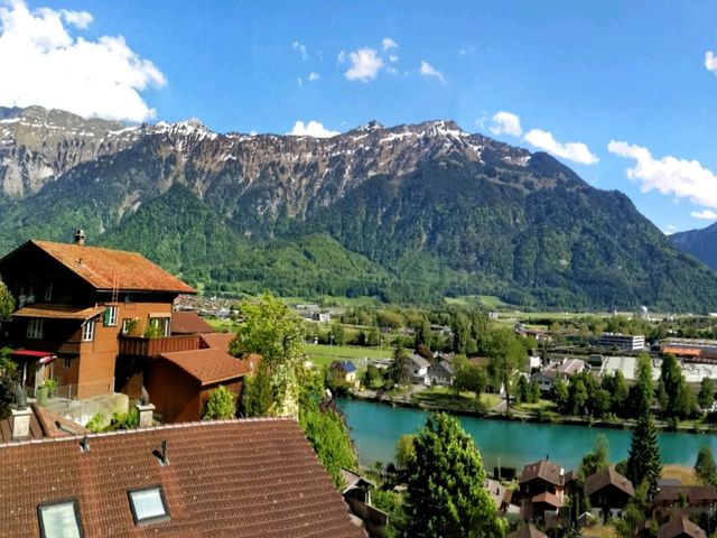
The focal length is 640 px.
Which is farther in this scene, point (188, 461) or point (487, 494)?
point (487, 494)

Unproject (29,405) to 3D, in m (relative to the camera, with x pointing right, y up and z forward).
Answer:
(-8.88, -3.68, 17.17)

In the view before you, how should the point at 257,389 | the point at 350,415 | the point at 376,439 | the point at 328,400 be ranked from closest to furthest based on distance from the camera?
1. the point at 257,389
2. the point at 328,400
3. the point at 376,439
4. the point at 350,415

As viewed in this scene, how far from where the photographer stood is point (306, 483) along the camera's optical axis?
11.9m

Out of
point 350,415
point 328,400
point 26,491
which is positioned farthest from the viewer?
point 350,415

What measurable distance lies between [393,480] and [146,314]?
18.2m

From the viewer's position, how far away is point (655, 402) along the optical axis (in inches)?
3031

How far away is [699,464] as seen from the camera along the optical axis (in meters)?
40.6

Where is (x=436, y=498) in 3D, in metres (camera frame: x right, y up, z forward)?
(2.24, -6.60, 18.31)

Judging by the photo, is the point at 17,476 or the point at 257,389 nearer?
the point at 17,476

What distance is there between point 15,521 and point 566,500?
3464 centimetres

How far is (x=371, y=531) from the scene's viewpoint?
75.7ft

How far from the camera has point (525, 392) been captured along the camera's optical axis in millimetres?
78375

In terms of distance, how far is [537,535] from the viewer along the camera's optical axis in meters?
27.4

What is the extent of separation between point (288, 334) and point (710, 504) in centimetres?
2561

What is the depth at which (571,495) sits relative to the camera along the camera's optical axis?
123 ft

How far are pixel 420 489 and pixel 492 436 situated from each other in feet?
144

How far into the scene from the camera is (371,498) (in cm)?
2670

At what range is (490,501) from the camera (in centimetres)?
1848

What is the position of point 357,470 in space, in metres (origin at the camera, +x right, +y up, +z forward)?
(-0.03, -10.53, 33.28)

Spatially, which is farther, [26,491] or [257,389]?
[257,389]

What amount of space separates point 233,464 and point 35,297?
16.3 metres

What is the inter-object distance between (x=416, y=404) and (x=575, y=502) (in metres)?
41.1
